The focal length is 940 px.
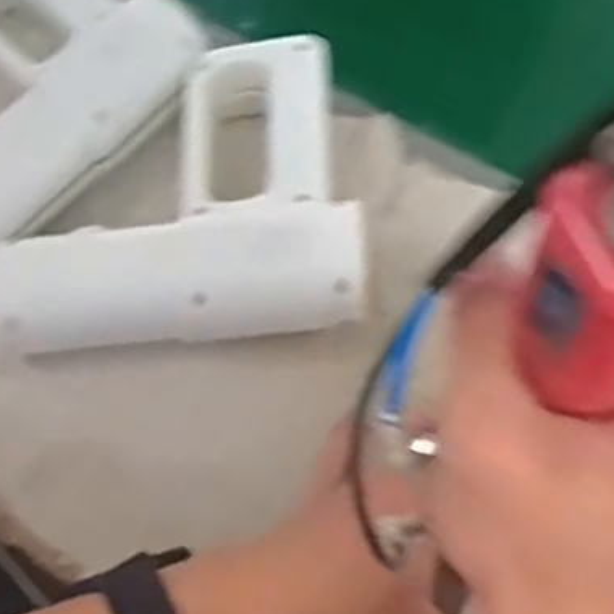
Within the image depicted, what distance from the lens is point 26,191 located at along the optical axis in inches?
21.96

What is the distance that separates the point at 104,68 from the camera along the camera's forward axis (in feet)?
1.863

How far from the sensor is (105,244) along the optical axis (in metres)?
0.516

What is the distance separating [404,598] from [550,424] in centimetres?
20.0

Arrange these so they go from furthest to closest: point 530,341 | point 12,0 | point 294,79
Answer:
point 12,0 > point 294,79 > point 530,341

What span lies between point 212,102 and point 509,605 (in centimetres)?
40.0

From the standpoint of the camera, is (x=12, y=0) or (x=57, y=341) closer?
(x=57, y=341)

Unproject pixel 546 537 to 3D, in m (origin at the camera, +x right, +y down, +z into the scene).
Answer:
(0.065, 0.062, 0.264)

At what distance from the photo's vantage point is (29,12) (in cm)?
70.8

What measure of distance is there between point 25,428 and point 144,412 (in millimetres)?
67

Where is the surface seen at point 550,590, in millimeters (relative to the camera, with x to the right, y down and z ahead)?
(66, 77, 267)

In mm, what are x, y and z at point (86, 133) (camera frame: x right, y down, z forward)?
(-134, -106, 565)

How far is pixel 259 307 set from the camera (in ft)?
1.714

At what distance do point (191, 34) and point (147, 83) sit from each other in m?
0.041

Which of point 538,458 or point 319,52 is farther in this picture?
point 319,52

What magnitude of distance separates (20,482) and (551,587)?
1.122 ft

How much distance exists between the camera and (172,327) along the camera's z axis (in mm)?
524

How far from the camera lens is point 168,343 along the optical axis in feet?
1.746

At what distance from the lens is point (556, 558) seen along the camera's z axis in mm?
264

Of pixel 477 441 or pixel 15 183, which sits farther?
pixel 15 183

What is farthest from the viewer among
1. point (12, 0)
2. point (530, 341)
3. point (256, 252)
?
point (12, 0)

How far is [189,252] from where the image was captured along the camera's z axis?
51.1 centimetres

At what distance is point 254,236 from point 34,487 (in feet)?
0.607
